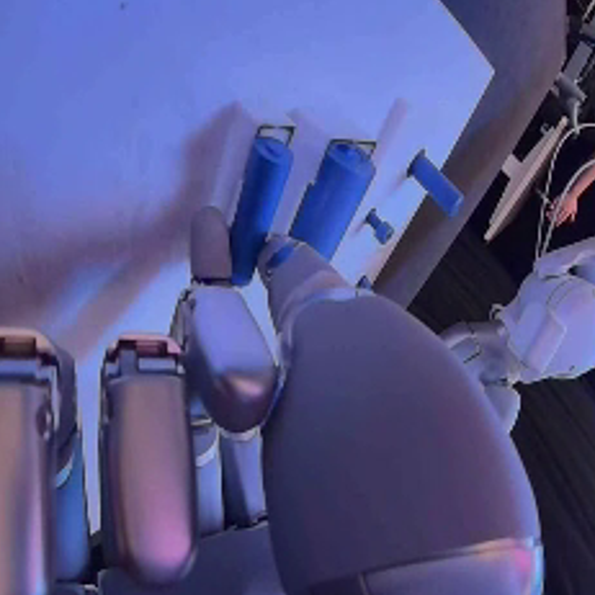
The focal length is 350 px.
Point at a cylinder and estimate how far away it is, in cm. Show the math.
Pixel: (328, 207)
Endpoints: (309, 185), (353, 207)
Size in the image = sqrt((353 - 309)**2 + (207 - 185)**2) = 49 px
Real size ~ 2.0 cm
Distance from the camera = focal length * real size / size in the image = 350 * 2.0 / 49 = 14.3 cm
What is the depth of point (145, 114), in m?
0.090
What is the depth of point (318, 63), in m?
0.120
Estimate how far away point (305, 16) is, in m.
0.102
